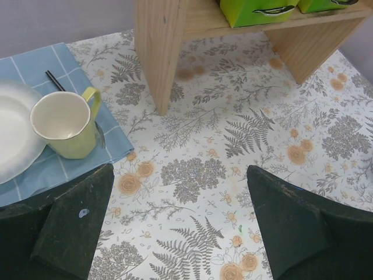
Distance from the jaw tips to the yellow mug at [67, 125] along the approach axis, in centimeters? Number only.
17.0
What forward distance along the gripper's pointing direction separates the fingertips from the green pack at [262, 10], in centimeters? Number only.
24.4
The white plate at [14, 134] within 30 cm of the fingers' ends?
No.
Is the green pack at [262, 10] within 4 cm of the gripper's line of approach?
No.
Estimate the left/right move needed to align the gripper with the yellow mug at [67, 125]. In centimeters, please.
18.3 left
